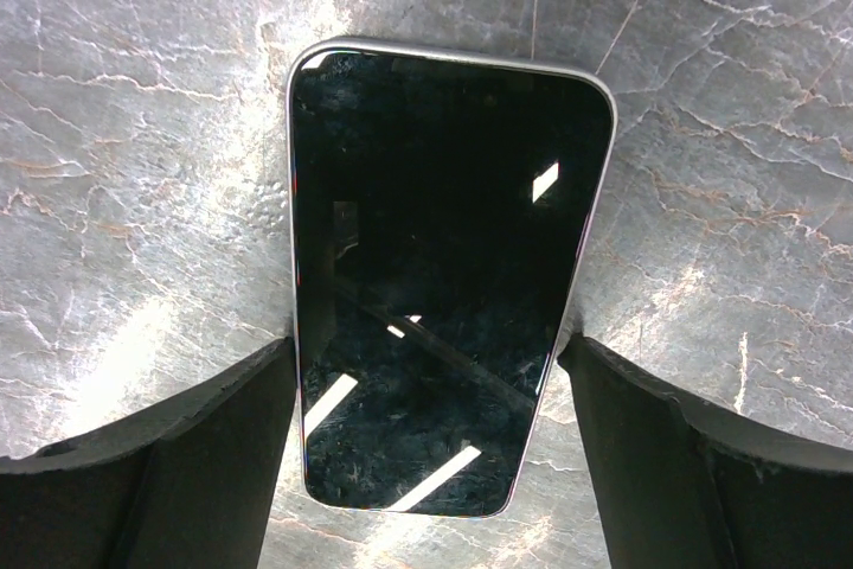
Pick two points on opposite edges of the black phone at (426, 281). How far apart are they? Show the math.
Real size ~ 7.4 cm
Edge pixels: (293, 265), (570, 300)
Size in the image = sqrt((570 - 293)**2 + (300 - 265)**2) = 279 px
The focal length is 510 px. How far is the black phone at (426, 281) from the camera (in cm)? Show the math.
Depth = focal length * real size / size in the image = 510 * 7.4 / 279 = 13.5 cm
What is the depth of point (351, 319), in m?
0.14
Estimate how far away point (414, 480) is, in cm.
16.9
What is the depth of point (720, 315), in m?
0.15
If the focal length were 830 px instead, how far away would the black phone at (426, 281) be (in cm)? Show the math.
Depth = focal length * real size / size in the image = 830 * 7.4 / 279 = 22.0 cm
